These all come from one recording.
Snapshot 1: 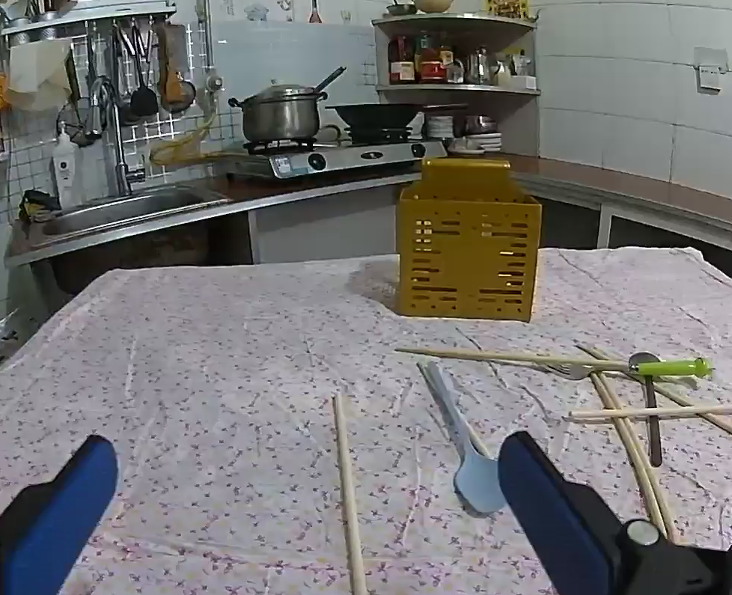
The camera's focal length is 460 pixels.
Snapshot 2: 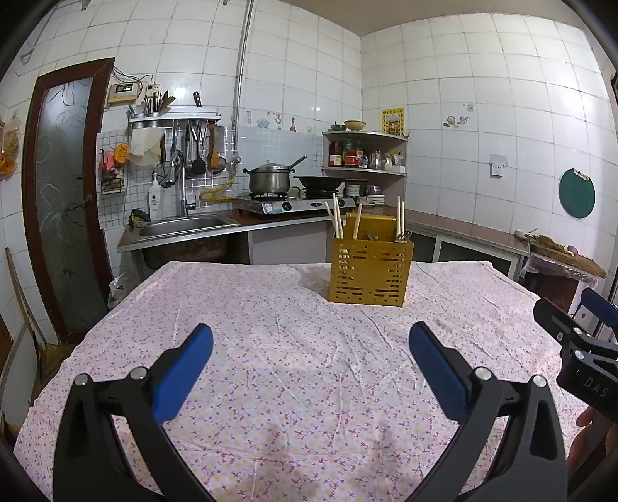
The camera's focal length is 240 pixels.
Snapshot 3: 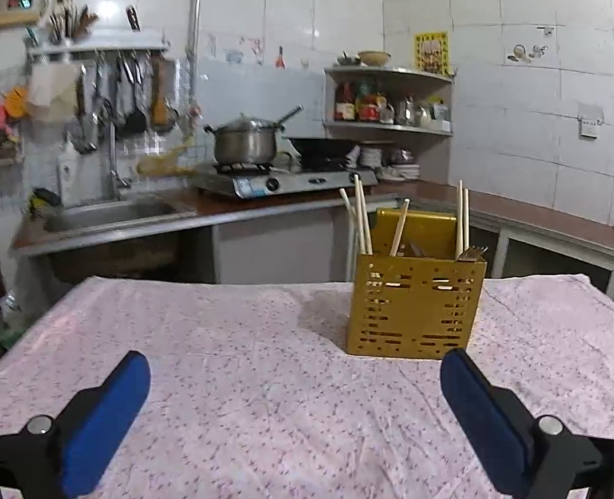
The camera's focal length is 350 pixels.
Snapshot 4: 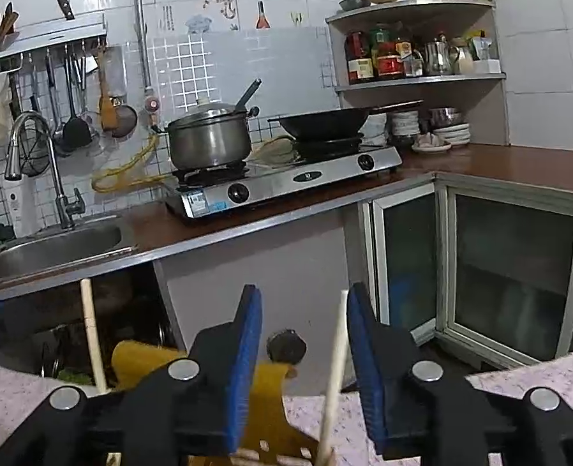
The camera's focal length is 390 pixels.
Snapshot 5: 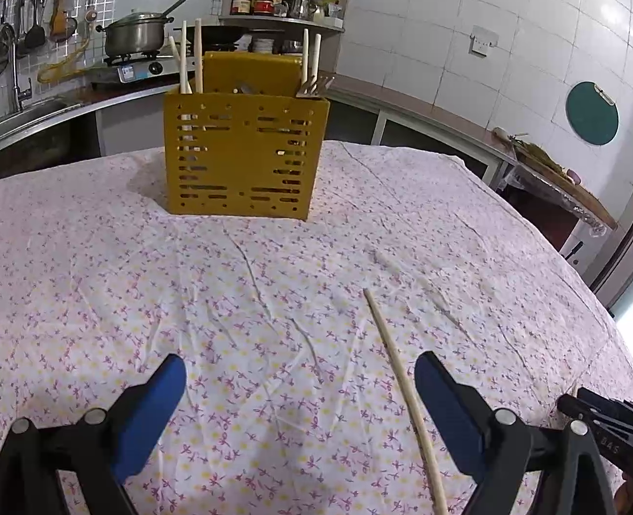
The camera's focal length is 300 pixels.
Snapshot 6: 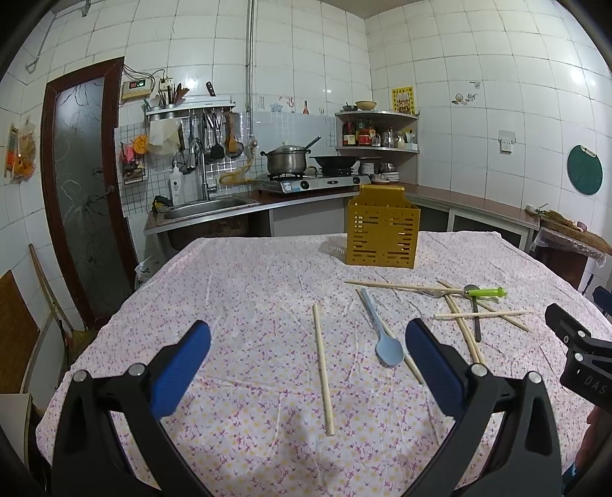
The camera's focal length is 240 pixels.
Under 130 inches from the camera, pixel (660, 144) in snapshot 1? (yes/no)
Yes
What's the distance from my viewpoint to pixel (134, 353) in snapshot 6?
9.6 inches
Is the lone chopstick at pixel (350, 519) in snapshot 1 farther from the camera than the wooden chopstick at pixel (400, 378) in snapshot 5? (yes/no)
Yes
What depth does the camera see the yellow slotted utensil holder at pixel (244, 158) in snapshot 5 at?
10.7 inches
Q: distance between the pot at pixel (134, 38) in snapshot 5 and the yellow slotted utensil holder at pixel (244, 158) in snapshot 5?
40.7 inches
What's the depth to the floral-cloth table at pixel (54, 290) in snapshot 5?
7.3 inches
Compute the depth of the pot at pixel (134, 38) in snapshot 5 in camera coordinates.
28.8 inches
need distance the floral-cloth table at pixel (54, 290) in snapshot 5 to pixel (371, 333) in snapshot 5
10.8 inches
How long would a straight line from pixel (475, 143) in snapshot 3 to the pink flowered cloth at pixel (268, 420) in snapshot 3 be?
76.3 inches
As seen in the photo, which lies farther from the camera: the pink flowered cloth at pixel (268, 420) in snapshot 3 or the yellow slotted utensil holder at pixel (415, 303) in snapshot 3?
The yellow slotted utensil holder
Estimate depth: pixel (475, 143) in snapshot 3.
70.2 inches
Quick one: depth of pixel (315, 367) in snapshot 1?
16.4 inches
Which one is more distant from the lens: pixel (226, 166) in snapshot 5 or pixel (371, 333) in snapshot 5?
Pixel (226, 166) in snapshot 5
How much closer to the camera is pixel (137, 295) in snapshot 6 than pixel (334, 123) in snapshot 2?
62.5 inches
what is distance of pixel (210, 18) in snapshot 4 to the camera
53.2 inches
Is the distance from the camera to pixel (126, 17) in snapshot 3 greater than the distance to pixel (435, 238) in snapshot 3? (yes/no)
Yes
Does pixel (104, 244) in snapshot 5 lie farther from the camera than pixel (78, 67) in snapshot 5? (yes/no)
No
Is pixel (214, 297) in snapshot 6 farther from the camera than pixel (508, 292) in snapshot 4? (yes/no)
No
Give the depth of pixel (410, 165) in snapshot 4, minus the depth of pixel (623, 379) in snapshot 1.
39.2 inches
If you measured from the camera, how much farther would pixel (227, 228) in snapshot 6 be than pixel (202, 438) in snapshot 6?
38.6 inches
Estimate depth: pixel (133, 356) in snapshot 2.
9.9 inches
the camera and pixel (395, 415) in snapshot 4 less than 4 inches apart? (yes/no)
Yes
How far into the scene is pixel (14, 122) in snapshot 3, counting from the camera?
37.5 inches
